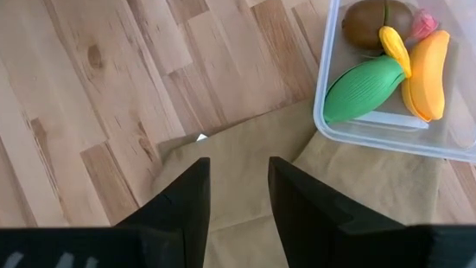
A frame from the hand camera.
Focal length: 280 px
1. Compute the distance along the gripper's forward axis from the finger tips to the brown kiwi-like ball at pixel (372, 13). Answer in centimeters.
20.4cm.
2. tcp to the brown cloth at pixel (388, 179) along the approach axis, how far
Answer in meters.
0.186m.
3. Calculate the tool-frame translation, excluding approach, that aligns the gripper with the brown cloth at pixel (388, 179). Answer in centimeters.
Right by 19.0cm, down by 12.4cm.
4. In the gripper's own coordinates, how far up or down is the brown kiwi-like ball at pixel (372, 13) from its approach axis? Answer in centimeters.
Up by 5.8cm.
